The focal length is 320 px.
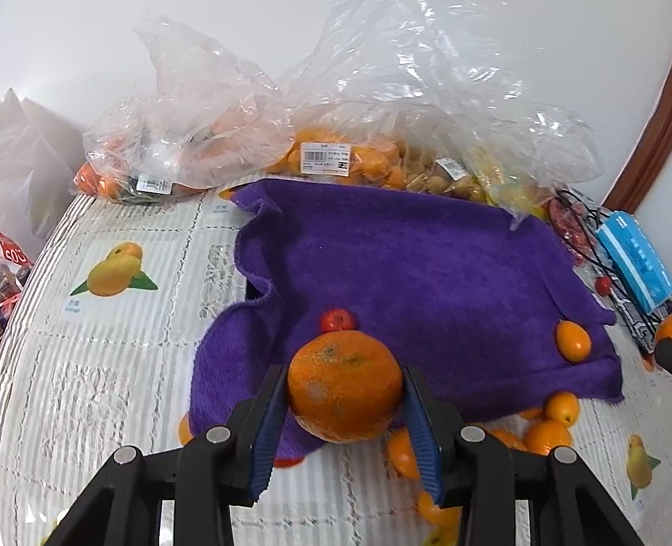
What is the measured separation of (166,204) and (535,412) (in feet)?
1.31

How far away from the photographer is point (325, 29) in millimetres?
218

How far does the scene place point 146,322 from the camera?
0.694 feet

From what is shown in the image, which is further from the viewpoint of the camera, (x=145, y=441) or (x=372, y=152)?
(x=372, y=152)

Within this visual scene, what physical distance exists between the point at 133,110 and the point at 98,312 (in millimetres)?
174

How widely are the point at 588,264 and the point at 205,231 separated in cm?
48.0

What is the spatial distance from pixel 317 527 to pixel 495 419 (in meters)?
0.15

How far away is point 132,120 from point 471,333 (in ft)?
1.14

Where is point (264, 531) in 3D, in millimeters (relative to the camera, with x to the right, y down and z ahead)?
(-42, 145, 135)

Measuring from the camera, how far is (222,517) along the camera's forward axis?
0.161ft

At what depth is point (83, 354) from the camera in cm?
18.2

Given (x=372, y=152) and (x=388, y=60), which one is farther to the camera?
(x=372, y=152)

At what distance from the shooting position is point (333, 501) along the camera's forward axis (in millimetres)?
155

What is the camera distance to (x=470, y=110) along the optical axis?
0.18 m

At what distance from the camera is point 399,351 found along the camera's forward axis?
0.23m

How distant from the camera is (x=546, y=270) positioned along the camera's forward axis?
307mm

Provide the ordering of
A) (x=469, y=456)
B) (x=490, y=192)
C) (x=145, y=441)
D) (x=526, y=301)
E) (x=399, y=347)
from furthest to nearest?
1. (x=490, y=192)
2. (x=526, y=301)
3. (x=399, y=347)
4. (x=145, y=441)
5. (x=469, y=456)

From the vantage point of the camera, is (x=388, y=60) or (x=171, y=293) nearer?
(x=388, y=60)

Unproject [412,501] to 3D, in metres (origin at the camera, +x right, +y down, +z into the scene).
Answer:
(0.047, 0.141, 0.158)

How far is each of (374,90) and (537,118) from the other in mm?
124

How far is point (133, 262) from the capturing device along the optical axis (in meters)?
0.25

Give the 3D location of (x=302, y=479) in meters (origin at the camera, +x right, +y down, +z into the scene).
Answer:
(-0.021, 0.122, 0.162)

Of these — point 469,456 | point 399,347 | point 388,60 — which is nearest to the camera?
point 469,456
